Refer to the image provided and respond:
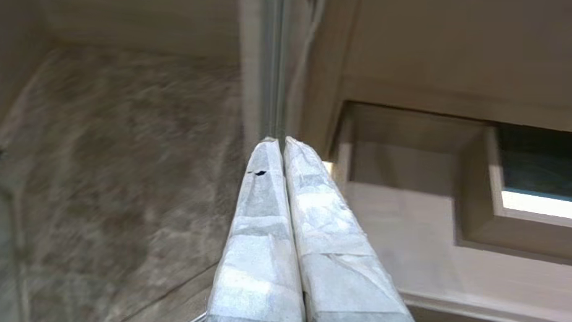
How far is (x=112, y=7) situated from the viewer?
1.15 meters

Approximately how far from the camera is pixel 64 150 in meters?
1.04

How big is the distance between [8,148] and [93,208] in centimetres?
32.3

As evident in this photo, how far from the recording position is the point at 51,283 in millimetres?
844

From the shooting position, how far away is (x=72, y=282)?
0.85 meters

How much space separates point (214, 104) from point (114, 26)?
400mm

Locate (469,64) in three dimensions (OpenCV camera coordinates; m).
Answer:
(0.260, -0.139, 0.611)

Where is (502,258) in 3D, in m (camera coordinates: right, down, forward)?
(0.390, 0.178, 0.769)

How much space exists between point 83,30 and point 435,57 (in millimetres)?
1083

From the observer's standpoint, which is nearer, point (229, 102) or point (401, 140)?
point (401, 140)

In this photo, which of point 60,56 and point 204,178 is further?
point 60,56

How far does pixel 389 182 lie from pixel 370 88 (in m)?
0.23

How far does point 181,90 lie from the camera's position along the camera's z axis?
3.909 feet

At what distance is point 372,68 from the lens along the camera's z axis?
637mm

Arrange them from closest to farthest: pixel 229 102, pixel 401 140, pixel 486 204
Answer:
pixel 486 204
pixel 401 140
pixel 229 102

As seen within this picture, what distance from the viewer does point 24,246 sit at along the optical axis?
88.3 centimetres

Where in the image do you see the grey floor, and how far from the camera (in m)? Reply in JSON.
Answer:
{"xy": [98, 190], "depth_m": 0.983}

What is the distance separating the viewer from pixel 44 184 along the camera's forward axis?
3.198ft
